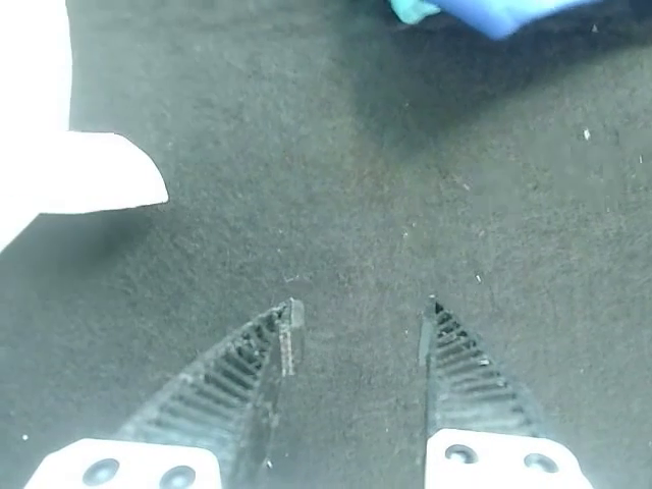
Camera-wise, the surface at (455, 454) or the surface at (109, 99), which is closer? The surface at (455, 454)
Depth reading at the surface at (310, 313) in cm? 17 cm
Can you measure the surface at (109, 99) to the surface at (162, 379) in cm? 10 cm
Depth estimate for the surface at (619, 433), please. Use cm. 17 cm
